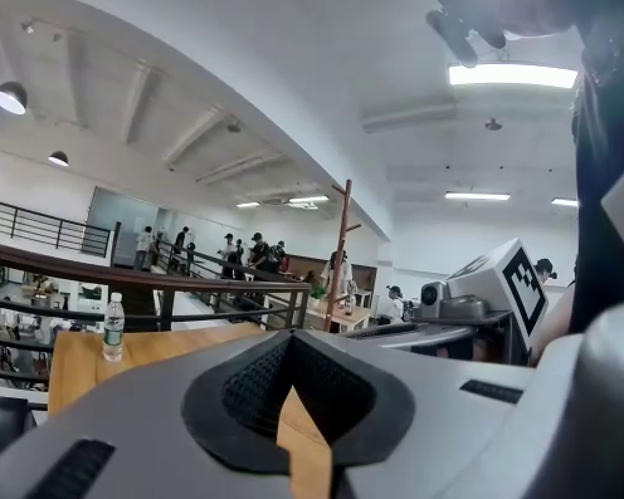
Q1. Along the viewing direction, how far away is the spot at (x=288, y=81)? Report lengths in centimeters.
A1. Approx. 128 cm

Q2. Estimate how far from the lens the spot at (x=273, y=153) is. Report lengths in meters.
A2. Approx. 3.70 m

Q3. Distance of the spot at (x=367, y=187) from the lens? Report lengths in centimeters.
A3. Approx. 290 cm

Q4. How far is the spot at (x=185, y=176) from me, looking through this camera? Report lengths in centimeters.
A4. Approx. 523 cm

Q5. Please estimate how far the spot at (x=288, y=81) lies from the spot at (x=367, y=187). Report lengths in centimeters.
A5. Approx. 200 cm

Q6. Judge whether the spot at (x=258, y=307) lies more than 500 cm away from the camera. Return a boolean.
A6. False

